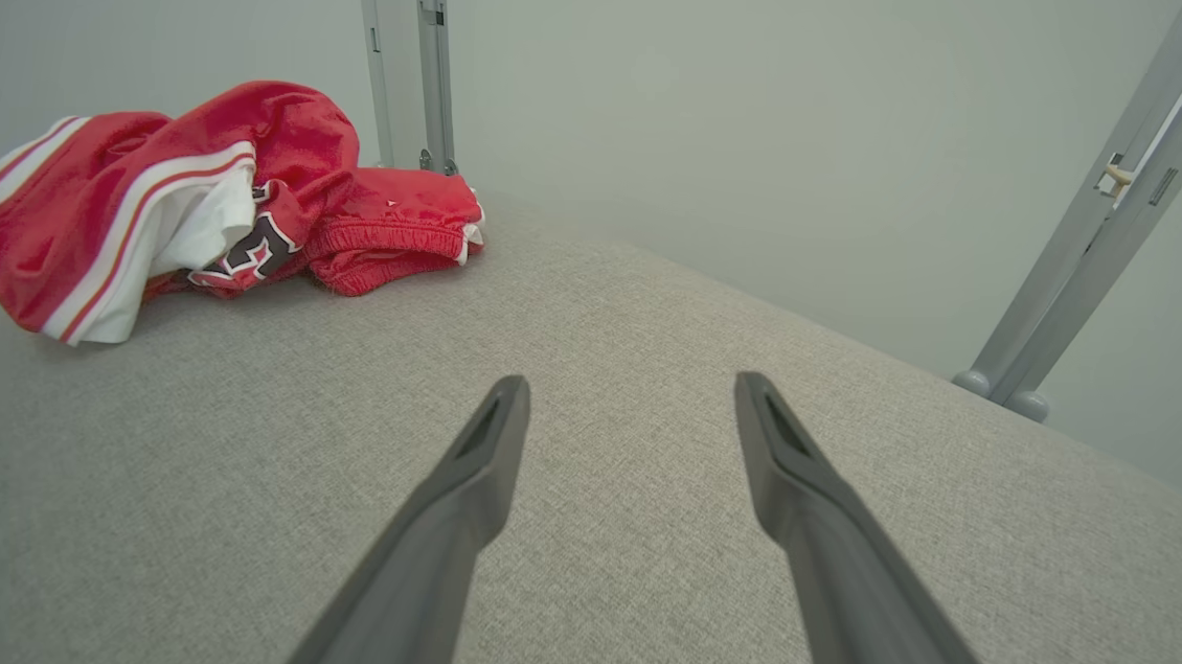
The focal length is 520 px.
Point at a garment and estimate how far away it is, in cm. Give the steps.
Location: (144, 204)
Edges: (192, 111), (229, 296)
Size in the image = √((229 - 192)² + (296 - 111)²) = 189 px
Physical size ≈ 10.9 cm
Distance = focal length · physical size / size in the image = 520 · 10.9 / 189 = 30.0 cm
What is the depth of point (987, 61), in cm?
50.1
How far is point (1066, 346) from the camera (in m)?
0.555
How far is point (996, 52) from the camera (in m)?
0.495
